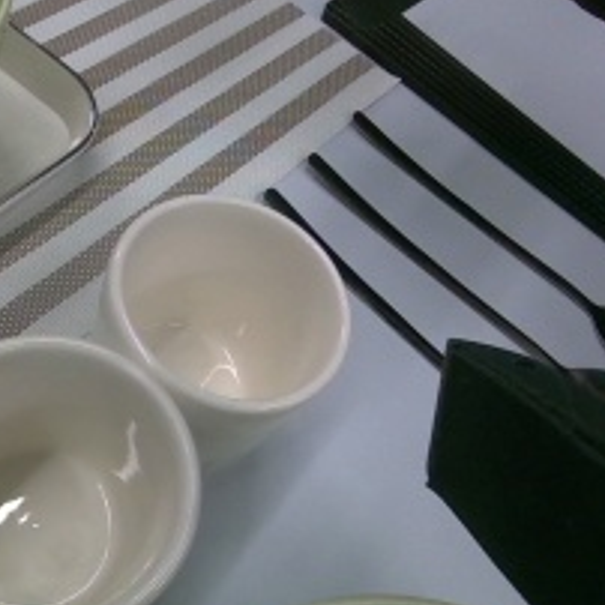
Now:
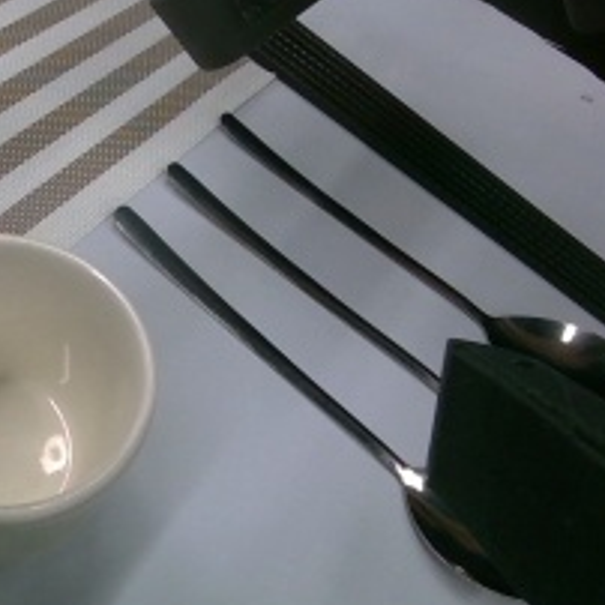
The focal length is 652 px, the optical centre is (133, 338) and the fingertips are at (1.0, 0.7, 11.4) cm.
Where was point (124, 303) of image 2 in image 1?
[326, 262]
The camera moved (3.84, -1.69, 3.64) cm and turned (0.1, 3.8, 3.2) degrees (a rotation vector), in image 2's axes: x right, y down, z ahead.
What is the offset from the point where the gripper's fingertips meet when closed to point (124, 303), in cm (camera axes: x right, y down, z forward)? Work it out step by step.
In image 1: (326, 262)
Lens distortion: small
Corrected for the turn = (326, 262) rotated by (-0.1, -3.8, -3.2) degrees = (275, 255)
Parallax in x = 275 - 124 = 151 px
Pixels from centre = 275 - 133 = 142 px
Depth = (focal length * move right - pixels from centre * move ahead) / parallax = (652 * 3.84 - 142 * 3.64) / 151 = (2503.68 - 516.88) / 151 = 1986.8 / 151 = 13.2 cm
Right of the camera = (x - centre x) * depth / focal length = (124 - 133) * 13.2 / 652 = -0.2 cm
Down from the camera = (y - centre y) * depth / focal length = (303 - 338) * 13.2 / 652 = -0.7 cm
Offset = (right, down, depth) - fingertips = (-0.2, -0.7, 13.2) - (1.0, 0.7, 11.4) = (-1.2, -1.4, 1.8) cm
Between the fingers? no
